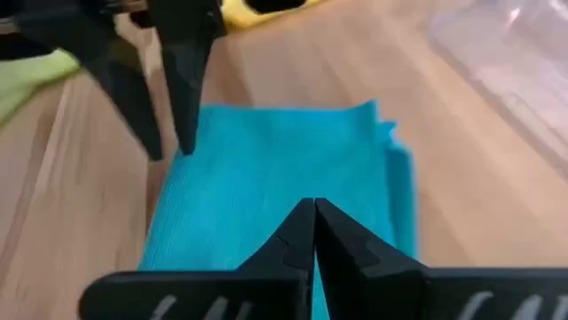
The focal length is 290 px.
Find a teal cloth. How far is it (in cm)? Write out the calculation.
Position in the image: (275, 156)
Endpoints: (162, 189), (413, 182)
Apparent size = sqrt((413 - 162)^2 + (189 - 182)^2) = 251 px
Actual size ≈ 16.4 cm
Distance from the camera = focal length * actual size / apparent size = 290 * 16.4 / 251 = 18.9 cm
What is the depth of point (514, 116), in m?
0.193
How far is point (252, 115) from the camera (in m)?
0.223
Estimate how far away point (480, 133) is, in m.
0.189
